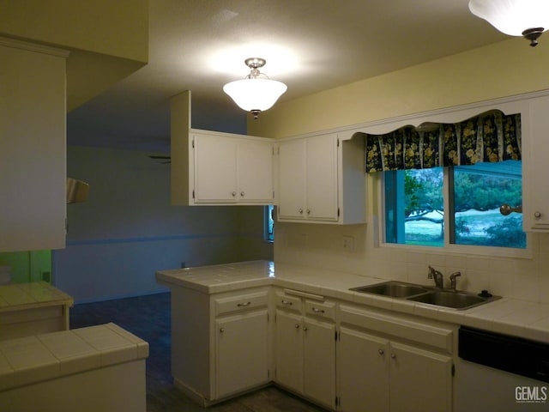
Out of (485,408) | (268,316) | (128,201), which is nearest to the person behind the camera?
(485,408)

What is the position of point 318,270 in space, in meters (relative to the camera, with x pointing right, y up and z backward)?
(0.38, -0.55, -3.68)

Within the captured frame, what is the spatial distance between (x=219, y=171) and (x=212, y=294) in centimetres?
104

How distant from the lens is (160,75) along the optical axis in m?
3.12

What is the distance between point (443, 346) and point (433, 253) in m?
0.84

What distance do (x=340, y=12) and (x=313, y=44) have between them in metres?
0.42

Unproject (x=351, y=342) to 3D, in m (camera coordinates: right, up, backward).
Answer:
(0.50, -0.89, -2.81)

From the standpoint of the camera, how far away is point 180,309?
11.2 ft

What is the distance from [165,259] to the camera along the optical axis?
754cm

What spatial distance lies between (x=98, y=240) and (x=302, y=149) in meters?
4.47

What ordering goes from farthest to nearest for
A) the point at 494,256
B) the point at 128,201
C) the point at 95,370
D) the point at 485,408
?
the point at 128,201 > the point at 494,256 > the point at 485,408 > the point at 95,370

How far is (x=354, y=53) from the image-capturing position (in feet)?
8.86

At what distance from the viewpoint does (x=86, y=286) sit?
6656 millimetres

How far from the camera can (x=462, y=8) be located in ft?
6.84

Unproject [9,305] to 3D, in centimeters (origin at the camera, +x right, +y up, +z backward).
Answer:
(-170, -63, -278)

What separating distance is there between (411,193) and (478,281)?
0.85 metres

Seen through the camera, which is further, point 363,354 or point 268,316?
point 268,316

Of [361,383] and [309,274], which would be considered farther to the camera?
[309,274]

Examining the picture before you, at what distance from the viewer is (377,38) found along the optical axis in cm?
245

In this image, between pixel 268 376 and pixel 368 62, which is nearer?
pixel 368 62

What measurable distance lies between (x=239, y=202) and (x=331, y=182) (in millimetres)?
818

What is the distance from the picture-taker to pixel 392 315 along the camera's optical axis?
8.50ft

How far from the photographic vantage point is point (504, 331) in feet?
6.86
